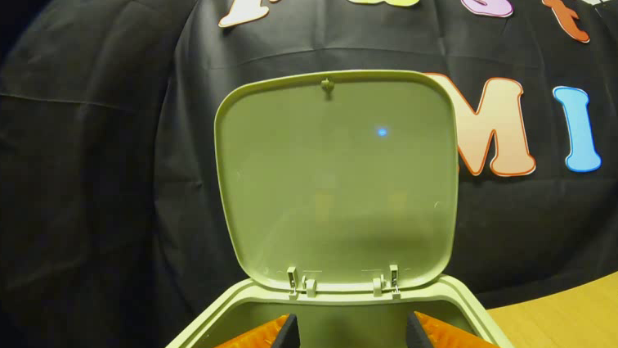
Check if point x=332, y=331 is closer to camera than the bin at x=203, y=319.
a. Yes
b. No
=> b
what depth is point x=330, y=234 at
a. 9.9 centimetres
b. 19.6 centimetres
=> b
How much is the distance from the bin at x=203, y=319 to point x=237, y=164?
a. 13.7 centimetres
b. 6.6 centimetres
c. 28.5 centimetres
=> a
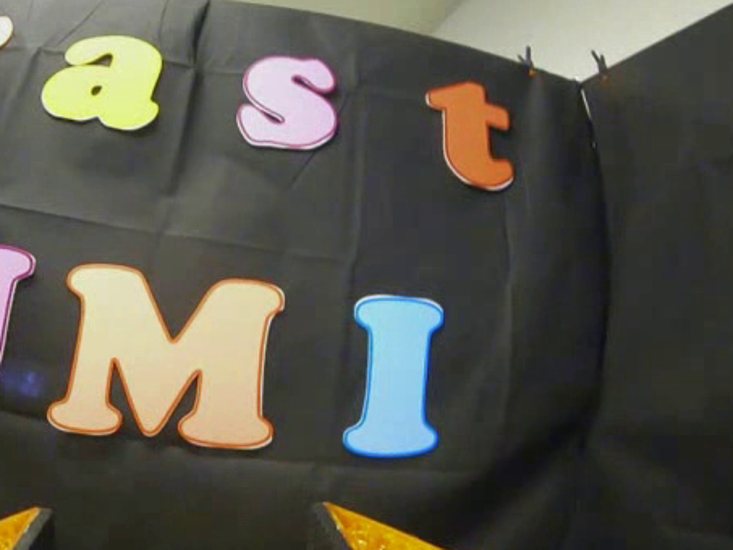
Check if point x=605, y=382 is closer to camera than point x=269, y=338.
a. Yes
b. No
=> b
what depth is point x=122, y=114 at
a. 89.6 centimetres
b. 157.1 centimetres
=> a
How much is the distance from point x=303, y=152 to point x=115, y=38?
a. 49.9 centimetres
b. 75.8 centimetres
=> a
